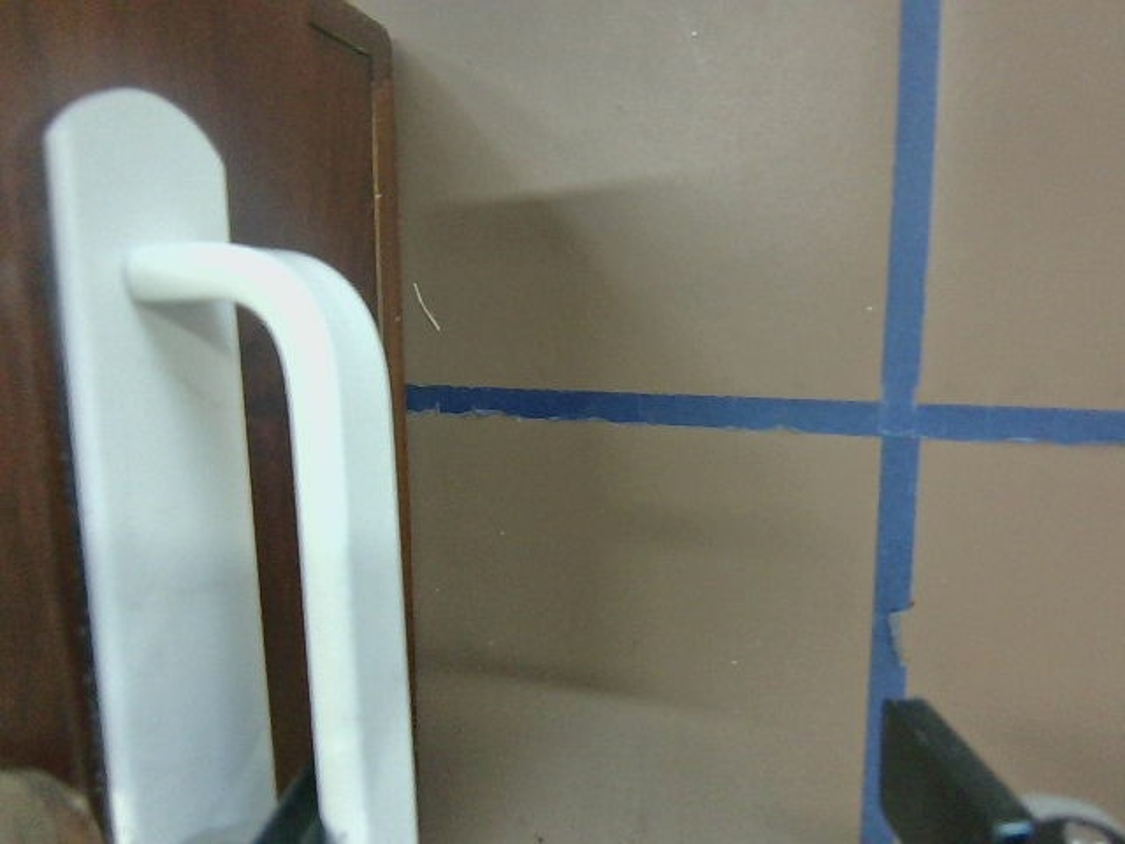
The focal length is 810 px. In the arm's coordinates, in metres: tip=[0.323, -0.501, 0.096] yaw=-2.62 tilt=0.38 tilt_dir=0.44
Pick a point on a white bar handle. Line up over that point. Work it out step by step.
White bar handle: at (319, 320)
Spot straight below the gripper: (722, 593)
Error right in the picture ≈ -0.030 m
Error up in the picture ≈ 0.077 m
Picture right, in the arm's axes = (cos(yaw), sin(yaw)) = (cos(-2.62), sin(-2.62)) = (-0.867, -0.498)
Picture up, in the arm's axes = (-sin(yaw), cos(yaw)) = (0.498, -0.867)
Move = error right × picture right + error up × picture up = -0.030 × (-0.867, -0.498) + 0.077 × (0.498, -0.867) = (0.064, -0.052) m
New position = tip + move = (0.323, -0.501) + (0.064, -0.052) = (0.387, -0.553) m
Distance to move = √(0.064² + (-0.052)²) = 0.082 m
Lined up before the move (within 0.02 m)? 0.082 ≥ 0.02, so no
